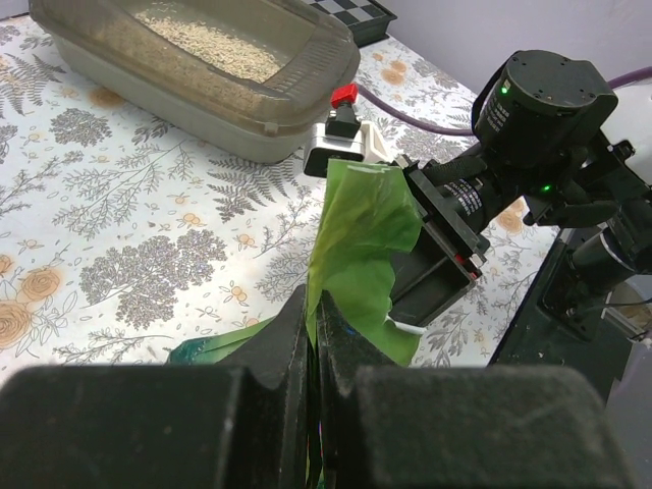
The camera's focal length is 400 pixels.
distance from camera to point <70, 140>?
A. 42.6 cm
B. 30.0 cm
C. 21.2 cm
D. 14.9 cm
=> A
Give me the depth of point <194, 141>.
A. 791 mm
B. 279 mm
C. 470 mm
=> C
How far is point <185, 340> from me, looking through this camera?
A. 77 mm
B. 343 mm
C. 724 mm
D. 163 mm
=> B
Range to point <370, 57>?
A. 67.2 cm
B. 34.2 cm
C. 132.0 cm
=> A
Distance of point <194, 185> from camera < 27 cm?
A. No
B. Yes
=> A
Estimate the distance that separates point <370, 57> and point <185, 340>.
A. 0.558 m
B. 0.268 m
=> A
